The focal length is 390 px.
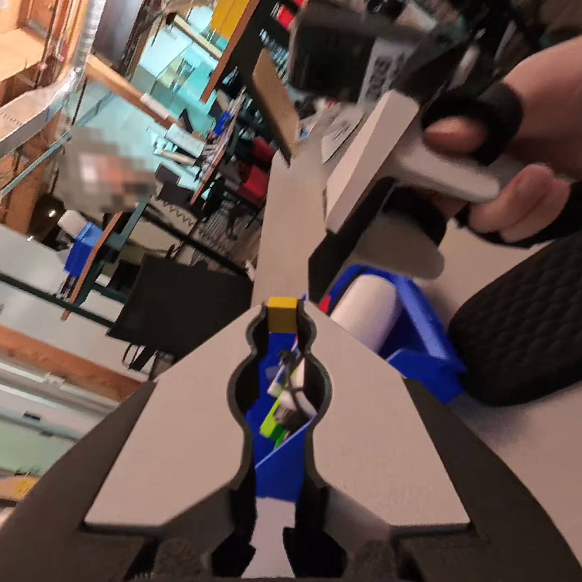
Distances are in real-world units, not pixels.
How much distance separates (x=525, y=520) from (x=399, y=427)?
26 mm

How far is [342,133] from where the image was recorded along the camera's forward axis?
3.980ft

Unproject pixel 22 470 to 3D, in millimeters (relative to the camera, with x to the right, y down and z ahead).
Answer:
(-3017, 2056, 4049)

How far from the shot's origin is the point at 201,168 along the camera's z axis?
4.724 meters

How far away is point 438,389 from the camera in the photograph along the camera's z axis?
0.356 m

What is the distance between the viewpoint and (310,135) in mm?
1529

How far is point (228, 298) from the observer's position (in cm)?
133.5

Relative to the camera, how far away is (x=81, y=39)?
5.468 meters

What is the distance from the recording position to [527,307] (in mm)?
338

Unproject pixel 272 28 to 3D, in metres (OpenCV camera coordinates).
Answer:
(-0.076, -1.028, 1.719)

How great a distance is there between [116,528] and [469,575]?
0.183ft

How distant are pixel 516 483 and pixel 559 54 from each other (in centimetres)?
21.0

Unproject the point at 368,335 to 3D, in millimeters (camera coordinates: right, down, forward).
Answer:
(88, 56, 436)

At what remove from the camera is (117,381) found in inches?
117.94

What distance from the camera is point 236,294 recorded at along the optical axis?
1365 mm
